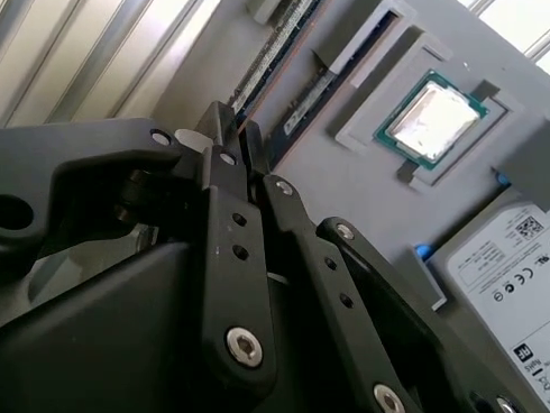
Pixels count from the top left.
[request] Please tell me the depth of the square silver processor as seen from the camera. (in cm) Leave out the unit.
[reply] 19.4
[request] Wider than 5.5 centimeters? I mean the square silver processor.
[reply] no
